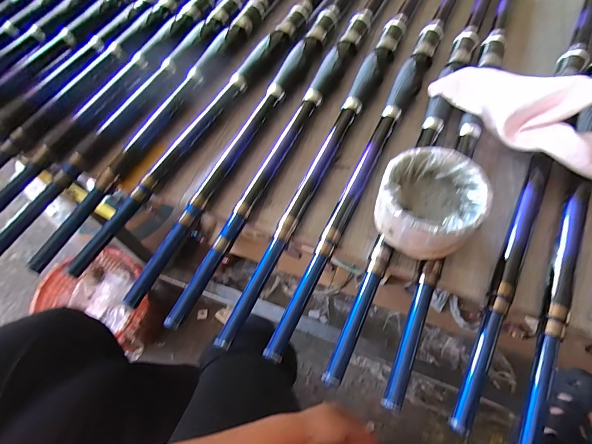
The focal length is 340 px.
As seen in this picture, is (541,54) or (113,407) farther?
(113,407)

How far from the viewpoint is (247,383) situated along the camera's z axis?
58.8 centimetres

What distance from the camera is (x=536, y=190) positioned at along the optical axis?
0.324 metres

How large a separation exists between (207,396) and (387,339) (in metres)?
0.627

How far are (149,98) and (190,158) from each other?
111 millimetres

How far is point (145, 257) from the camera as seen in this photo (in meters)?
0.936

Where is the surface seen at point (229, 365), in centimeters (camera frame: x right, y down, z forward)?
(-11.2, 24.4, 57.6)

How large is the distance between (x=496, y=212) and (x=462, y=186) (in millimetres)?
75

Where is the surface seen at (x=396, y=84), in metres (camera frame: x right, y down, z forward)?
(0.119, -0.163, 0.406)

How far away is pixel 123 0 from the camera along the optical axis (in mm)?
527

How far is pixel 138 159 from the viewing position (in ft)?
1.255

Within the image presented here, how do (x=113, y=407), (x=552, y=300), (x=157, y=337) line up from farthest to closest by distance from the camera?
(x=157, y=337), (x=113, y=407), (x=552, y=300)

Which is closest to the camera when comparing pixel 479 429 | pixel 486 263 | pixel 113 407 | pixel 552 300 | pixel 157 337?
pixel 552 300

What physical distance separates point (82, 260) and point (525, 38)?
59.9 cm

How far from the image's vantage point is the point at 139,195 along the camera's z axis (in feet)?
1.147

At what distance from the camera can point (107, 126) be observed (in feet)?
1.300

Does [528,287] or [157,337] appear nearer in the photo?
[528,287]

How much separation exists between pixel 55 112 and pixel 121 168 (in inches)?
5.63

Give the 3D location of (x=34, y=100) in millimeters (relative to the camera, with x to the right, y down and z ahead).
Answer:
(-326, -151, 425)

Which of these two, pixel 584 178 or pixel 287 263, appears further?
pixel 287 263

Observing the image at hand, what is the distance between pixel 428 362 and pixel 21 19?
3.714 feet

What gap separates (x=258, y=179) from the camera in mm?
350

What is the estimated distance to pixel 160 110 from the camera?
40.4cm
